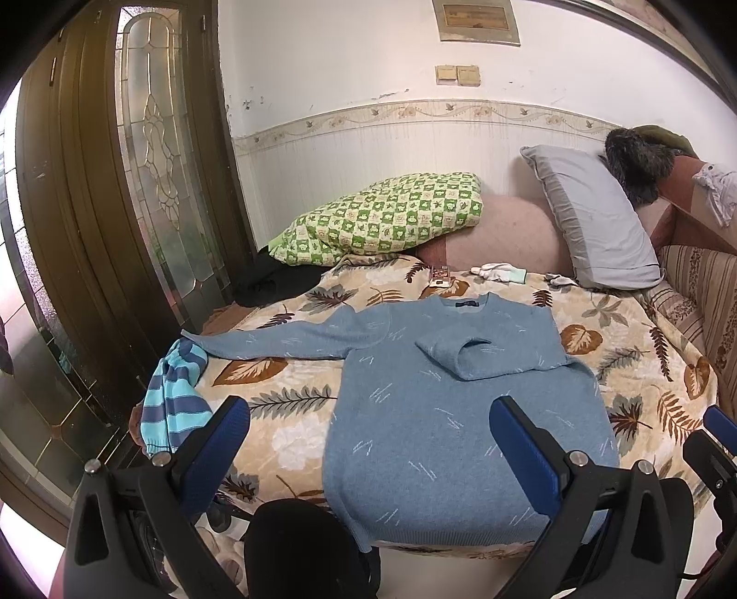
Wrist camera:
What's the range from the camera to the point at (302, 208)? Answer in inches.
approximately 52.1 inches
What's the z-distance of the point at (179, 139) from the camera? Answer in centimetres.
approximately 82.1 centimetres
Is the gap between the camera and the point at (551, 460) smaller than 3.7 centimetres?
no
